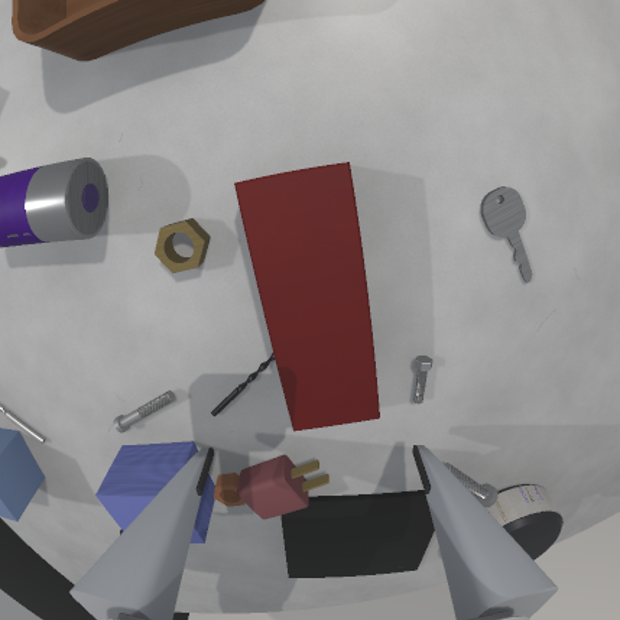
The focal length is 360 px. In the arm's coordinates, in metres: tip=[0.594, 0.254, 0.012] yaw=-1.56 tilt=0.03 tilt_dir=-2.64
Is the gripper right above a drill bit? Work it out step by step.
Drill bit: at (242, 386)
Where the gripper would land: (312, 426)
Error right in the picture ≈ -0.034 m
Error up in the picture ≈ 0.026 m
Picture right, in the arm's axes = (cos(yaw), sin(yaw)) = (cos(-1.56), sin(-1.56)) = (0.011, -1.000)
Picture up, in the arm's axes = (-sin(yaw), cos(yaw)) = (1.000, 0.011)
Move = error right × picture right + error up × picture up = -0.034 × (0.011, -1.000) + 0.026 × (1.000, 0.011) = (0.026, 0.034) m
Goal = tip + move = (0.594, 0.254) + (0.026, 0.034) = (0.620, 0.288) m
Length of the move = √(0.026² + 0.034²) = 0.043 m
Lined up (within 0.02 m)? 0.043 ≥ 0.02, so no
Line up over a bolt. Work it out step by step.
Bolt: at (422, 366)
Where the gripper would land: (312, 426)
Error right in the picture ≈ 0.050 m
Error up in the picture ≈ 0.039 m
Picture right, in the arm's axes = (cos(yaw), sin(yaw)) = (cos(-1.56), sin(-1.56)) = (0.011, -1.000)
Picture up, in the arm's axes = (-sin(yaw), cos(yaw)) = (1.000, 0.011)
Move = error right × picture right + error up × picture up = 0.050 × (0.011, -1.000) + 0.039 × (1.000, 0.011) = (0.040, -0.050) m
Goal = tip + move = (0.594, 0.254) + (0.040, -0.050) = (0.634, 0.204) m
Length of the move = √(0.040² + (-0.050)²) = 0.064 m
Lined up before the move (within 0.02 m)? 0.064 ≥ 0.02, so no
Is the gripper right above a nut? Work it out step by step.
Nut: at (227, 496)
Where the gripper would land: (312, 426)
Error right in the picture ≈ -0.052 m
Error up in the picture ≈ -0.052 m
Picture right, in the arm's axes = (cos(yaw), sin(yaw)) = (cos(-1.56), sin(-1.56)) = (0.011, -1.000)
Picture up, in the arm's axes = (-sin(yaw), cos(yaw)) = (1.000, 0.011)
Move = error right × picture right + error up × picture up = -0.052 × (0.011, -1.000) + (-0.052) × (1.000, 0.011) = (-0.053, 0.051) m
Goal = tip + move = (0.594, 0.254) + (-0.053, 0.051) = (0.541, 0.305) m
Length of the move = √((-0.053)² + 0.051²) = 0.074 m
Lined up (within 0.02 m)? 0.074 ≥ 0.02, so no
